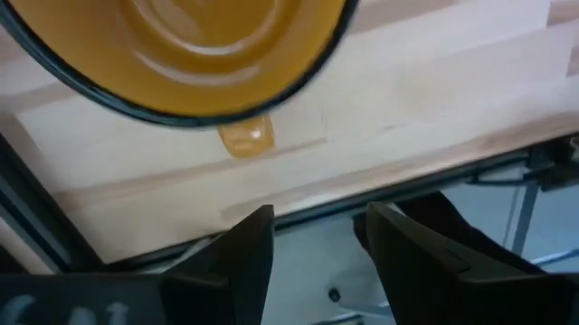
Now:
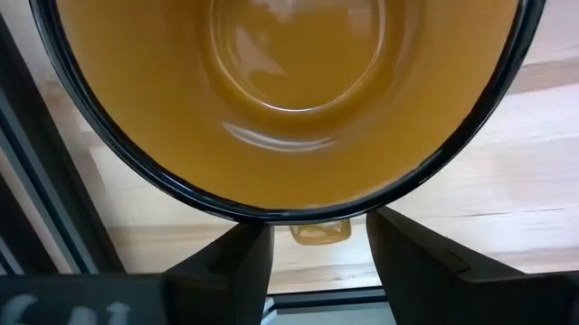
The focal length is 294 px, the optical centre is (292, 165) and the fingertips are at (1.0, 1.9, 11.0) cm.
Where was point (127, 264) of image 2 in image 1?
[80, 227]
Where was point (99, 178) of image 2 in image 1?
[32, 143]
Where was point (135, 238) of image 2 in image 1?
[82, 200]
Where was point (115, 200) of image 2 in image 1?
[53, 164]
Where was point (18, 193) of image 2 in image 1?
out of view
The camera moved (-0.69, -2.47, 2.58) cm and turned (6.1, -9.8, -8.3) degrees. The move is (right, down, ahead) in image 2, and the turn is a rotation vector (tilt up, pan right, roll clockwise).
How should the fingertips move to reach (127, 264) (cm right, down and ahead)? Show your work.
In image 1: (80, 227)
Lens distortion: small
With the camera's turn undone = (80, 227) rotated by (-6.1, 9.8, 8.3) degrees = (137, 227)
Shift in y = 227 - 264 = -37 px
Pixels from centre = 227 - 165 = 62 px
Depth = (focal length × move down - pixels from centre × move ahead) / shift = (294 × (-2.47) - 62 × 2.58) / (-37) = (-726.18 - 159.96) / (-37) = -886.14 / (-37) = 23.9 cm
Right of the camera ≈ -13.6 cm
Down from the camera ≈ 8.2 cm
From the fingertips = (right, down, depth) - fingertips = (-13.6, 8.2, 23.9) - (1.0, 1.9, 11.0) = (-14.6, 6.3, 12.9) cm
Between the fingers? no
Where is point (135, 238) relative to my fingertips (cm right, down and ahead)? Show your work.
In image 1: (82, 200)
Lens distortion: small
With the camera's turn undone = (82, 200) rotated by (-6.1, 9.8, 8.3) degrees = (144, 202)
Shift in y = 202 - 238 = -36 px
Pixels from centre = 202 - 165 = 37 px
Depth = (focal length × move down - pixels from centre × move ahead) / shift = (294 × (-2.47) - 37 × 2.58) / (-36) = (-726.18 - 95.46) / (-36) = -821.64 / (-36) = 22.8 cm
Right of the camera ≈ -12.3 cm
Down from the camera ≈ 5.8 cm
From the fingertips = (right, down, depth) - fingertips = (-12.3, 5.8, 22.8) - (1.0, 1.9, 11.0) = (-13.3, 3.9, 11.8) cm
Between the fingers? no
